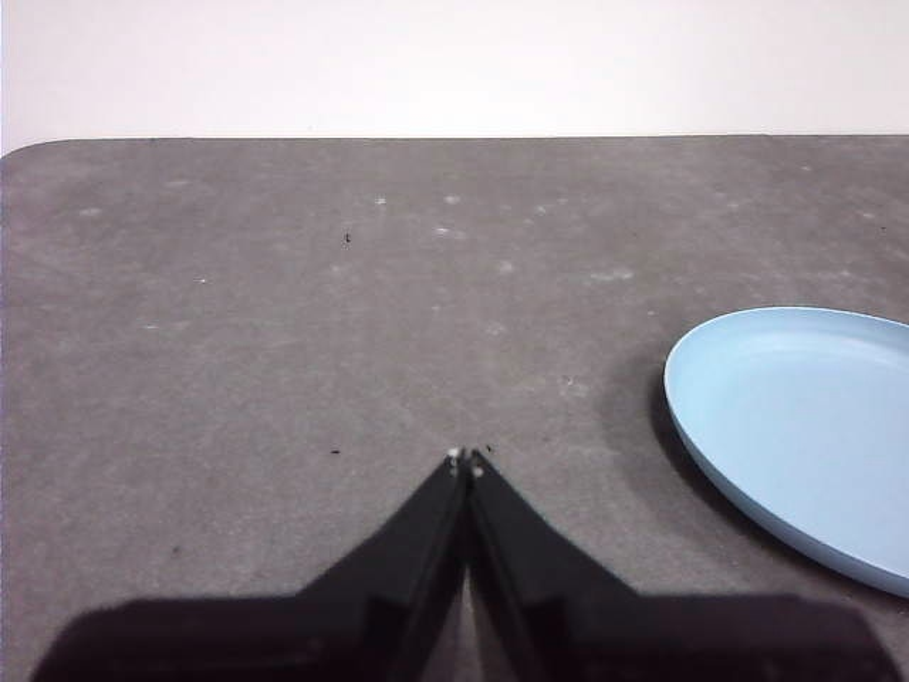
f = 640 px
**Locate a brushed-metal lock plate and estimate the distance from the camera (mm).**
can't see any brushed-metal lock plate

**Locate a plate and estimate the distance from the camera (mm).**
(803,428), 323 mm

